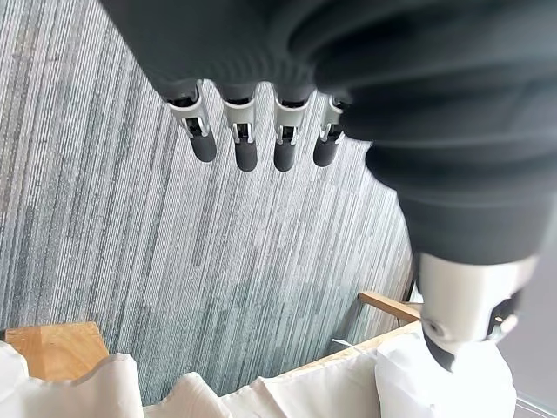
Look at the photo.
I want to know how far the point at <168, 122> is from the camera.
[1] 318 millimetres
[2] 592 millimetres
2
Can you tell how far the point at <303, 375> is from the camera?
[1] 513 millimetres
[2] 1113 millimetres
1
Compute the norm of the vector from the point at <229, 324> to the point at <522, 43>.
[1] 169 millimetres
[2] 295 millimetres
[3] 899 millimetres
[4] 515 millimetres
3
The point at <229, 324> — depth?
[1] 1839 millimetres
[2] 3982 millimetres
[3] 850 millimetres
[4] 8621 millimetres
3
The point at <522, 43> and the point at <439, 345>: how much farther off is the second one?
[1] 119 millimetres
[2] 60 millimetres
2
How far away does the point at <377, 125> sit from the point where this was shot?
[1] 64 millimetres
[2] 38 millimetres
1
